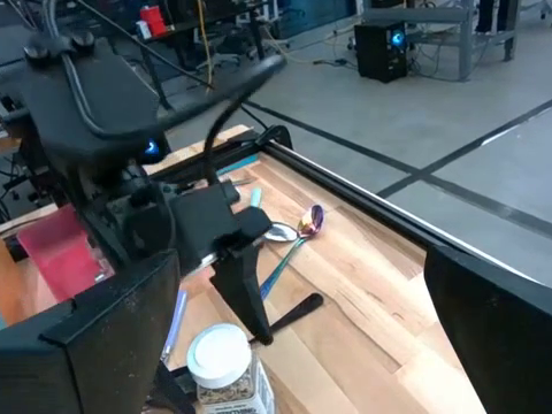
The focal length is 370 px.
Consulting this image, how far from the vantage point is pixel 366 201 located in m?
0.534

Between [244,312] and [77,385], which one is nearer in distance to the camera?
[77,385]

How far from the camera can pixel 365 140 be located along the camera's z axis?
102.83 inches

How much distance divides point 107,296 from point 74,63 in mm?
172

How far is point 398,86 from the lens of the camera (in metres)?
3.326

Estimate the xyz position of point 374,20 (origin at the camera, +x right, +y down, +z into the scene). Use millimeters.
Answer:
(939, -1786, 3550)

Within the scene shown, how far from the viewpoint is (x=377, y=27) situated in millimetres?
3333

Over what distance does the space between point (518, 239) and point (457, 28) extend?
2.436 m

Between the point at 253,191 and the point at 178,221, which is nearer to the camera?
the point at 178,221

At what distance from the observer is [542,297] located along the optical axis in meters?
0.075

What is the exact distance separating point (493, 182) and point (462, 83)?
4.980 ft

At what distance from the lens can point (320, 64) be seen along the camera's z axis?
175.55 inches

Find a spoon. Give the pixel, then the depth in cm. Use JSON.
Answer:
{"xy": [301, 224], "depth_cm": 52.0}

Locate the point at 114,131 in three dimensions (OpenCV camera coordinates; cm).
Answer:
(-8.2, -3.8, 19.0)

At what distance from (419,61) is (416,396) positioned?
12.372 ft

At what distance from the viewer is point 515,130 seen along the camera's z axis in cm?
230.4

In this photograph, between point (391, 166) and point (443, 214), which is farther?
point (391, 166)

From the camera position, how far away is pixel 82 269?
568 millimetres
